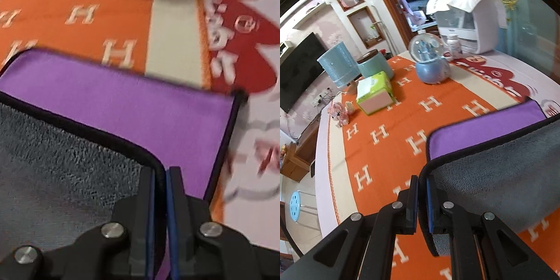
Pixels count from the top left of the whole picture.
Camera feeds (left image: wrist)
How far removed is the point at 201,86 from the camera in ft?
0.99

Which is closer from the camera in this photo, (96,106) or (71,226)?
(71,226)

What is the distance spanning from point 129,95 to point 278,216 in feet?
0.63

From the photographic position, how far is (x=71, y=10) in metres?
0.40

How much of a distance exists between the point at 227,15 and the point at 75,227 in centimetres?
35.6

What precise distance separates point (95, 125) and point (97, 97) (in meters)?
0.04

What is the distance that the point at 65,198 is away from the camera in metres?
0.16

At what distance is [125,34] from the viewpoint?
14.13 inches

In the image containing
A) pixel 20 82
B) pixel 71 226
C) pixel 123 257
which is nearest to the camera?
pixel 123 257

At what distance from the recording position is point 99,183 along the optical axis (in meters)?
0.15

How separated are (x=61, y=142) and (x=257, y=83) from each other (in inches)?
9.52

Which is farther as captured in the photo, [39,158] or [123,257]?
[39,158]

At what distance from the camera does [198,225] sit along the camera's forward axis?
0.278 ft

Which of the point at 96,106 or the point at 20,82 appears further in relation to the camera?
the point at 20,82

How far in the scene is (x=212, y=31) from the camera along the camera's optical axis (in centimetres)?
35.0

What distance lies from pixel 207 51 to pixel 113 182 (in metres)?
0.25

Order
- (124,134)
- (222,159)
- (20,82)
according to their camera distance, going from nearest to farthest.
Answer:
(222,159)
(124,134)
(20,82)

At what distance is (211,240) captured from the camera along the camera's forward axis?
0.08 m

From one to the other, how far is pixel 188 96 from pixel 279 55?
0.488ft

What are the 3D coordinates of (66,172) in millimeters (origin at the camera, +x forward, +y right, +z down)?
(154, -42, 19)

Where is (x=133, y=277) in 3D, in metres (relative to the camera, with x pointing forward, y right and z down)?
(0.069, -0.002, 0.038)

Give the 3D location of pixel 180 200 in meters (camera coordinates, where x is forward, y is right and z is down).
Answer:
(0.097, 0.014, 0.022)

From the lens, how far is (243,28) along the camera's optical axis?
1.147 feet
